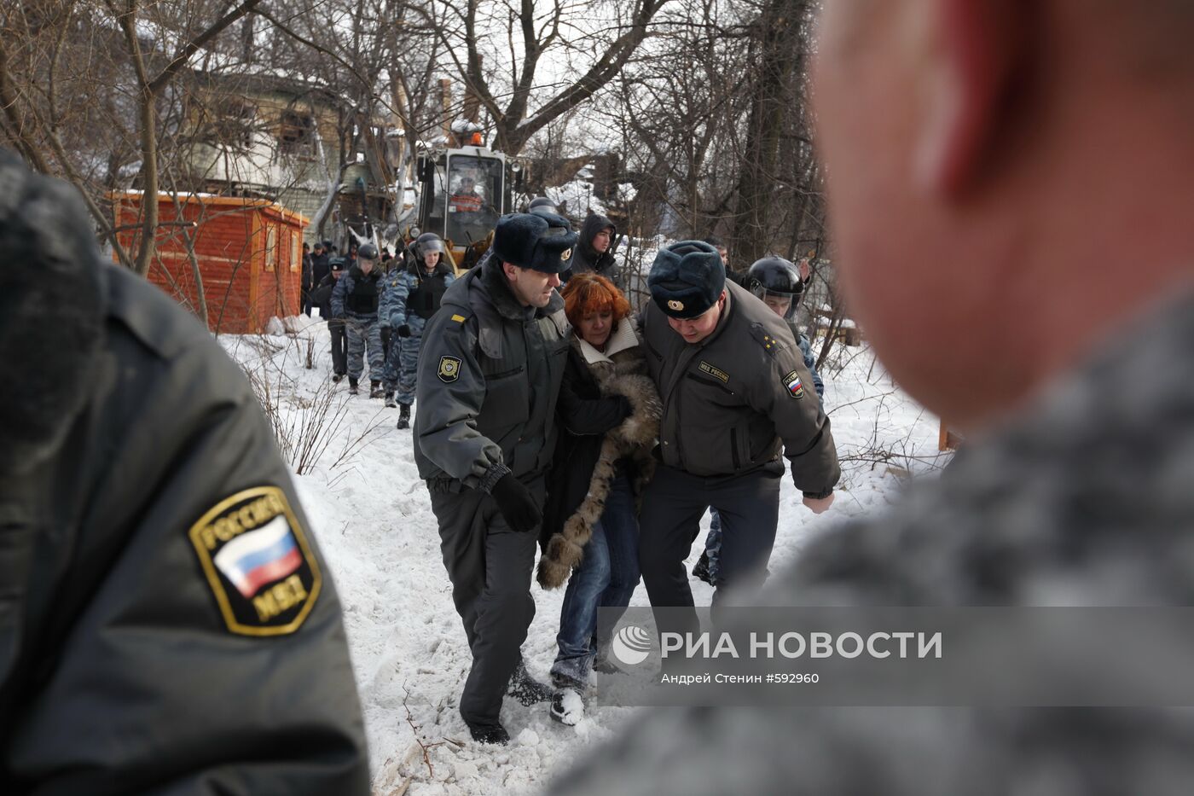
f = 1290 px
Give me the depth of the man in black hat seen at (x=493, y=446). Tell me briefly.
Somewhere near 13.4 ft.
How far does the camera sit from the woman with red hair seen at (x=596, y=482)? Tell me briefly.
It's 15.2 ft away.
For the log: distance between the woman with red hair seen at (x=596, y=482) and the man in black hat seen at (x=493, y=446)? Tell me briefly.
Roughly 2.1 ft.
